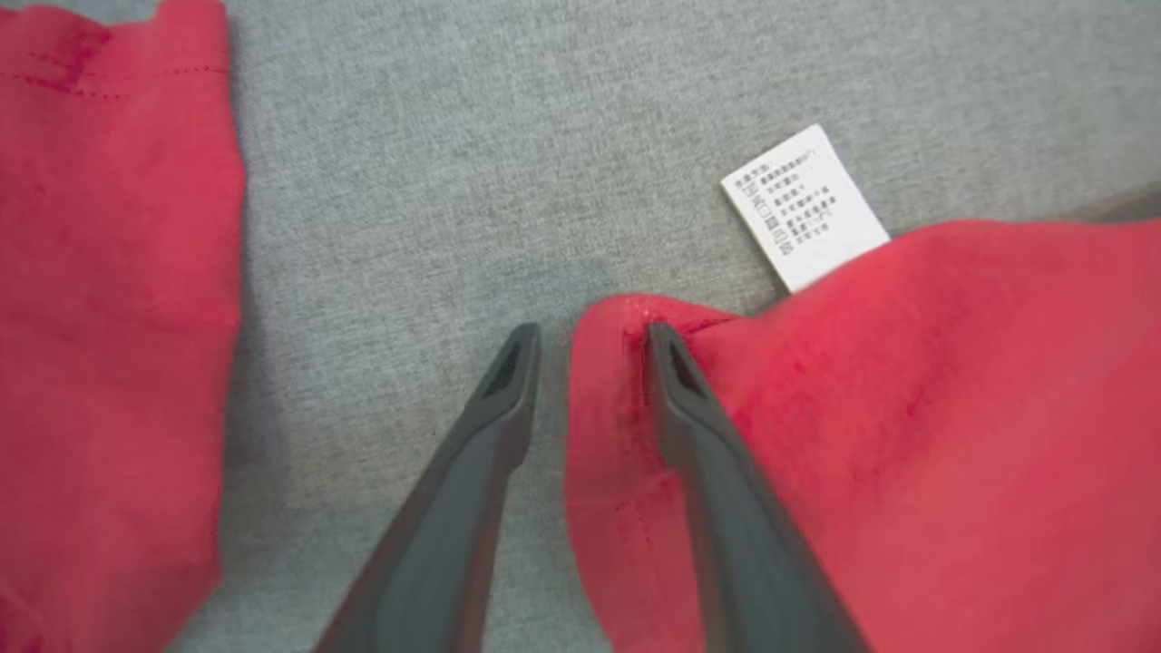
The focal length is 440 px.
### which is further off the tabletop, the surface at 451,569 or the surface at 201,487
surface at 451,569

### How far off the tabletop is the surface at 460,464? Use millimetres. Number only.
37

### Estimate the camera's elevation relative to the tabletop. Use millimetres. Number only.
107

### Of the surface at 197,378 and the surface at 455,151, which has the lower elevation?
surface at 455,151

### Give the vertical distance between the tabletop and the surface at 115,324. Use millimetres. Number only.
24

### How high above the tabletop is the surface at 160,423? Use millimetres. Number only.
26

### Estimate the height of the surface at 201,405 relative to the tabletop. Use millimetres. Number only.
22

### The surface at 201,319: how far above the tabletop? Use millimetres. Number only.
16

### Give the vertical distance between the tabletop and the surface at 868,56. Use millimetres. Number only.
0

